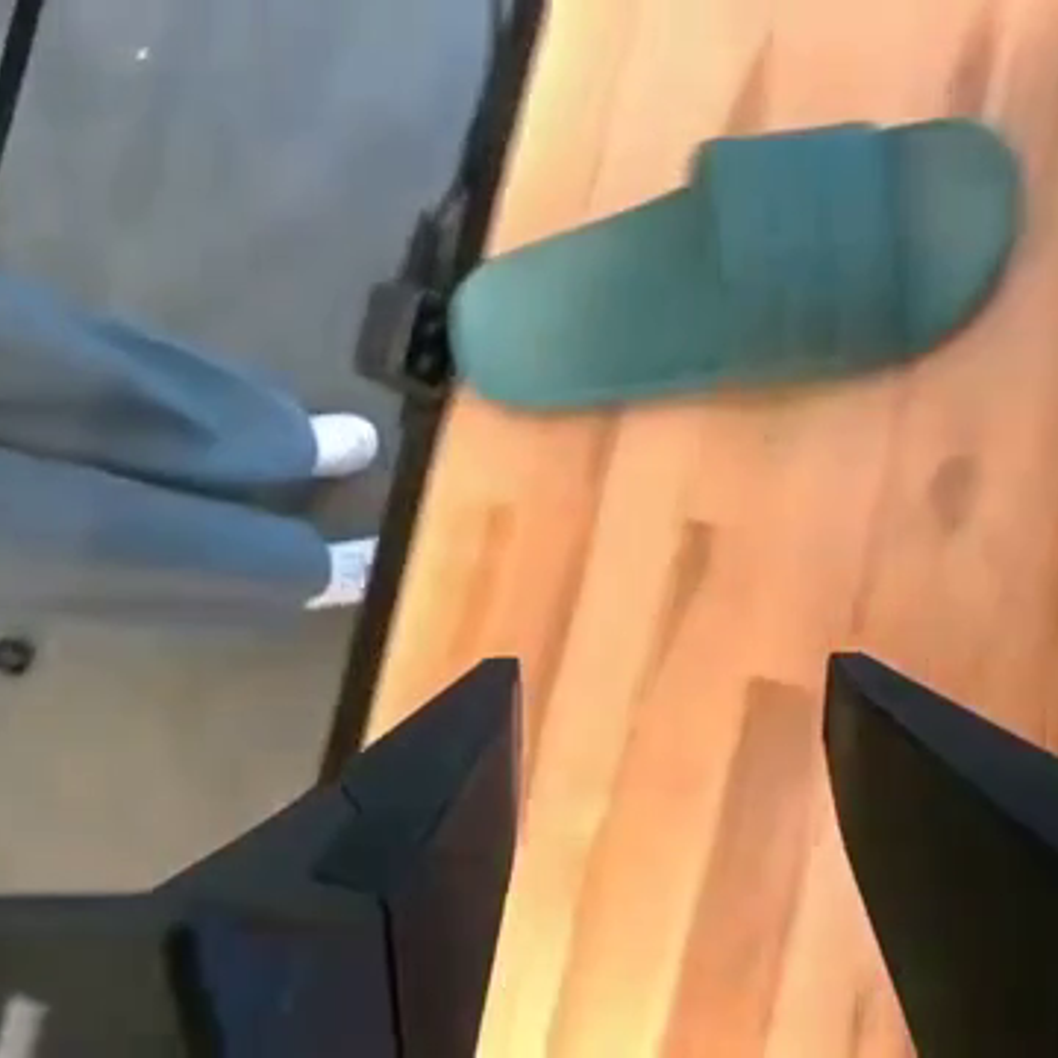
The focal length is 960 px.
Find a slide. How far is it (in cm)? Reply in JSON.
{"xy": [739, 248], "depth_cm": 38.5}
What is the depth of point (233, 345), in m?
1.620
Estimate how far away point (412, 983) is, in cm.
6.4
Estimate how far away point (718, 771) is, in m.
0.434
